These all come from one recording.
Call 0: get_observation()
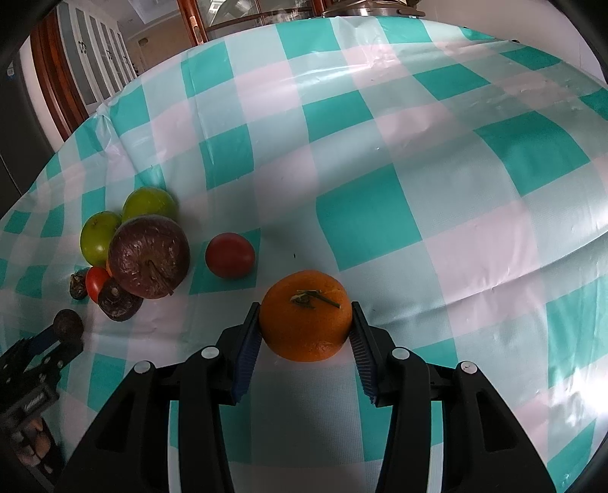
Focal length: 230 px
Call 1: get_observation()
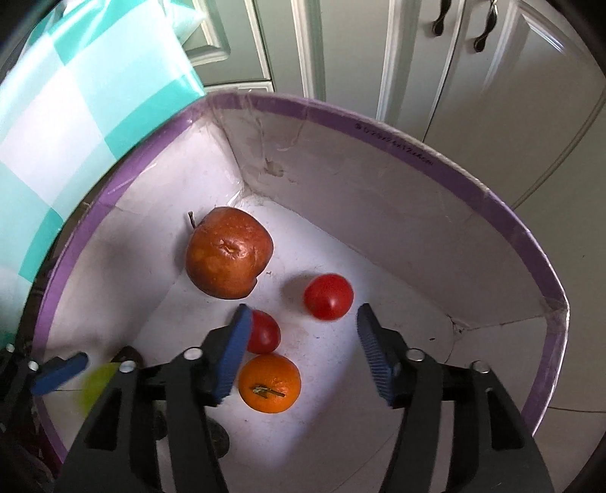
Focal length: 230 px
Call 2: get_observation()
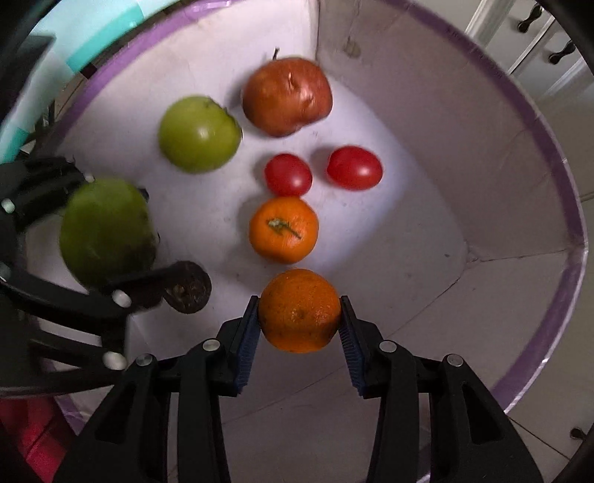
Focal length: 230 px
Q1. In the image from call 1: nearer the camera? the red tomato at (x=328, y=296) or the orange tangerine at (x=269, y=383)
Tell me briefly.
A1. The orange tangerine is closest.

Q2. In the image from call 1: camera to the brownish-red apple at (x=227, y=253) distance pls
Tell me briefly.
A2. Roughly 5.5 in.

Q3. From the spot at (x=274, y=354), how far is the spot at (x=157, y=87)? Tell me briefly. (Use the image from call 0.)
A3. It's about 11.6 in.

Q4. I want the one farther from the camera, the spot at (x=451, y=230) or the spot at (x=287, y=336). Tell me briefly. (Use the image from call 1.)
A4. The spot at (x=287, y=336).

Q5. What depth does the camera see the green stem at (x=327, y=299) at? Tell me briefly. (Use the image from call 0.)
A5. The green stem at (x=327, y=299) sits about 3.9 in away.

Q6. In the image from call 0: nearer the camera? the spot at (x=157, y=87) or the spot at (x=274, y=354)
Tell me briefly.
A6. The spot at (x=274, y=354) is the nearer one.

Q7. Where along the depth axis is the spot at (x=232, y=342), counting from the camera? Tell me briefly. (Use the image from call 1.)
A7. 3.4 in.

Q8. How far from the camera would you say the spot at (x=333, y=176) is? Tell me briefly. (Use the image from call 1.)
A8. Around 5.4 in.

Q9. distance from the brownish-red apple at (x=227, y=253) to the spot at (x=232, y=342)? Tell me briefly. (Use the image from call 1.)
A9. About 2.6 in apart.

